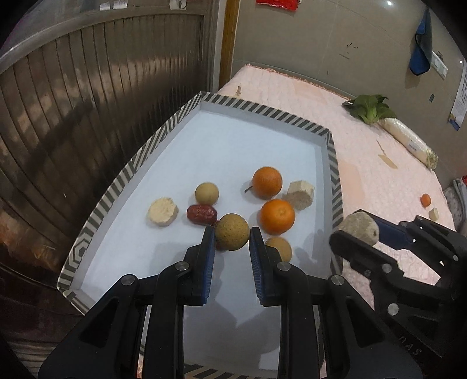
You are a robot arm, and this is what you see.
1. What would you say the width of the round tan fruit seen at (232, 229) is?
approx. 2.2 cm
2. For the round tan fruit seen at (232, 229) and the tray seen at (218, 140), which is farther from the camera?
the tray
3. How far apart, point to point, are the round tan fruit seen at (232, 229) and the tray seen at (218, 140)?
approx. 17.1 cm
